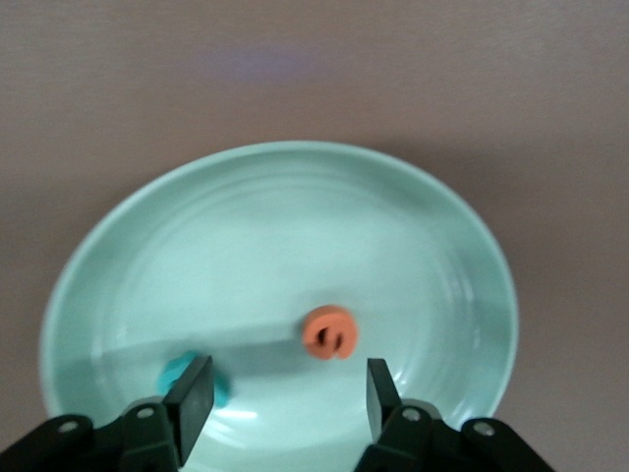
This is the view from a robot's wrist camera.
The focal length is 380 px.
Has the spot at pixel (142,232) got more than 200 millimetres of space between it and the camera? No.
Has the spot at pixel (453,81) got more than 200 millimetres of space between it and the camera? No.
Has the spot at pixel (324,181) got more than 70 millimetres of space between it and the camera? Yes.
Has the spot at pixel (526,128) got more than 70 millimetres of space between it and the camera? Yes.
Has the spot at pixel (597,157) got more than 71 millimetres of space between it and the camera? Yes.
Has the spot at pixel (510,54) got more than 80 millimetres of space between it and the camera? Yes.
